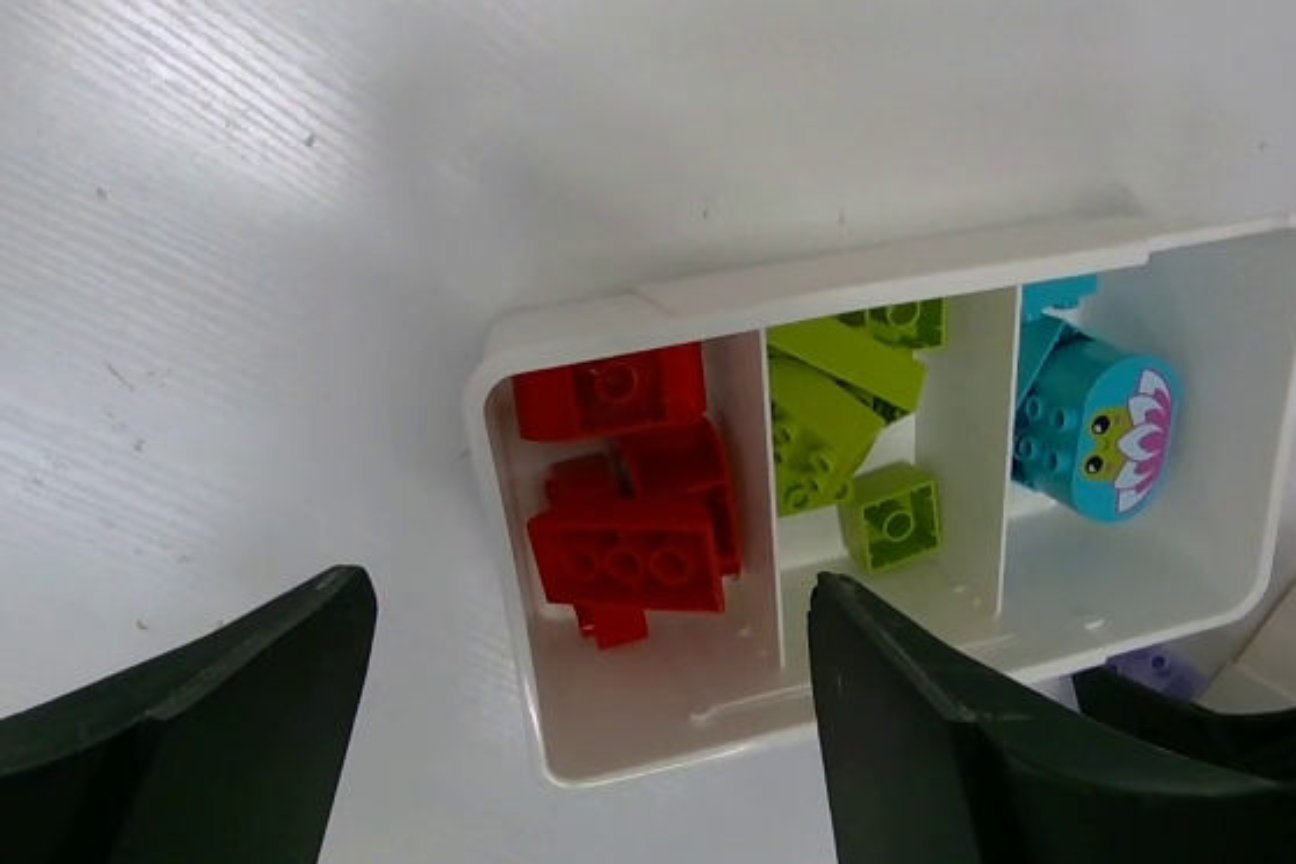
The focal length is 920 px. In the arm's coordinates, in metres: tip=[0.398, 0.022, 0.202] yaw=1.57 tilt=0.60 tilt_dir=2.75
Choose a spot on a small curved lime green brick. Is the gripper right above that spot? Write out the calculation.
Small curved lime green brick: pixel (888, 521)
Going straight down, the gripper lands at: (497, 433)
Gap right in the image ≈ 0.156 m
Gap up in the image ≈ -0.061 m
Image right, in the arm's axes = (cos(yaw), sin(yaw)) = (cos(1.57), sin(1.57)) = (0.001, 1.000)
Image up, in the arm's axes = (-sin(yaw), cos(yaw)) = (-1.000, 0.001)
Move = gap right × image right + gap up × image up = 0.156 × (0.001, 1.000) + (-0.061) × (-1.000, 0.001) = (0.061, 0.156) m
New position = tip + move = (0.398, 0.022) + (0.061, 0.156) = (0.459, 0.178) m
Distance to move = √(0.061² + 0.156²) = 0.168 m
Lined up (within 0.02 m)? 0.168 ≥ 0.02, so no
